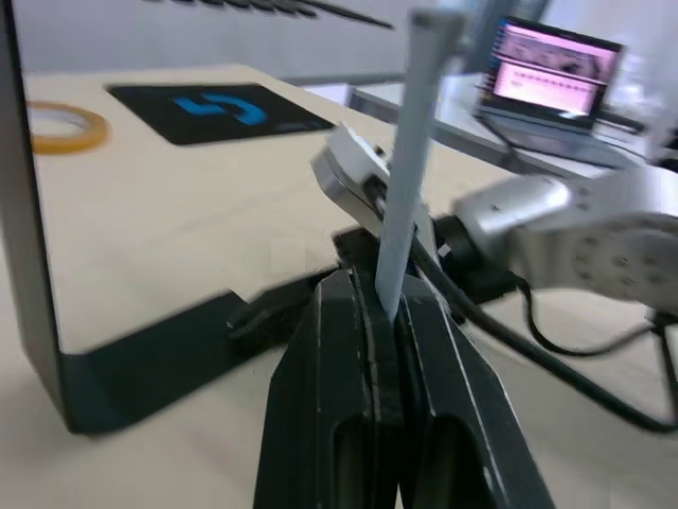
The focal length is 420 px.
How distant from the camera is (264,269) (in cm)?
29.2

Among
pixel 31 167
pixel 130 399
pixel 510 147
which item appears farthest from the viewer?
pixel 510 147

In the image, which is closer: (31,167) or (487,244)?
(31,167)

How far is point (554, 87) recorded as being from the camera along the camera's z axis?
1.049 meters

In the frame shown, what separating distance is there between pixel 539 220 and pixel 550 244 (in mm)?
14

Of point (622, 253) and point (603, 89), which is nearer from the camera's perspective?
point (622, 253)

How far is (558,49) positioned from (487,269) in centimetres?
104.8

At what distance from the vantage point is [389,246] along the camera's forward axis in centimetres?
6.7

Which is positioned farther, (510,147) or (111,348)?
(510,147)

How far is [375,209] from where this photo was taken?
0.179 m

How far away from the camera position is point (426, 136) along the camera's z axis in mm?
59

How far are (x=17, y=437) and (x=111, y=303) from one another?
85 millimetres

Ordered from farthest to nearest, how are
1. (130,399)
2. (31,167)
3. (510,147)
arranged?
1. (510,147)
2. (130,399)
3. (31,167)

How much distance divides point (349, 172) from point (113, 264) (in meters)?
0.176

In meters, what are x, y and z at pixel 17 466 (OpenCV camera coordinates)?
(-0.120, 0.081, 0.156)

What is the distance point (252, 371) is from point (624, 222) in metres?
0.197

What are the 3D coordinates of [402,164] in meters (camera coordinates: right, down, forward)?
(0.010, -0.013, 0.060)

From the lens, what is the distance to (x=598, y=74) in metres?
1.031

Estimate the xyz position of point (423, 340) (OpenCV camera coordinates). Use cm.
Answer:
(1.4, 1.4, 6.5)

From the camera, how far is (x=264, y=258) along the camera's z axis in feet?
0.993

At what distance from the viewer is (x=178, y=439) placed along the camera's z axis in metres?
0.179

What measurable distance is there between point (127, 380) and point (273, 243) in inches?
5.98

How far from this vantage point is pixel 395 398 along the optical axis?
0.061 meters
